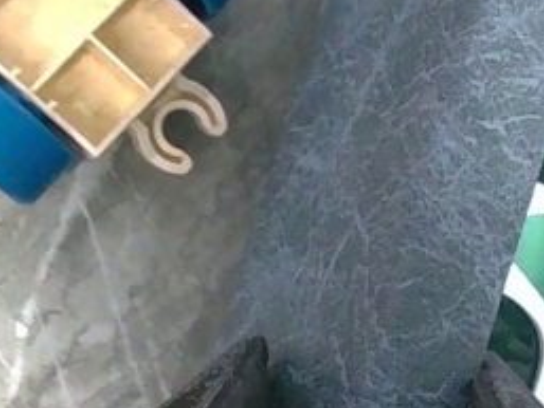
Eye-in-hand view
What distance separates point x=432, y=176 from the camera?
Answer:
124 millimeters.
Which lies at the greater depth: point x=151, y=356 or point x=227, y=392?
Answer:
Point x=151, y=356.
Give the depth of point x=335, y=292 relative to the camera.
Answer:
138 millimeters.
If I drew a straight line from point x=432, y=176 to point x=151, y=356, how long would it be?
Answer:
95 millimeters.
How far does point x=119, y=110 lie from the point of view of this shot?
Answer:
176 millimeters.
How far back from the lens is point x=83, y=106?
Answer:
174 millimeters.
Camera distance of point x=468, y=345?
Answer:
124 millimeters.
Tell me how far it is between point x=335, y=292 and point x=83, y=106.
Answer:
64 millimeters.
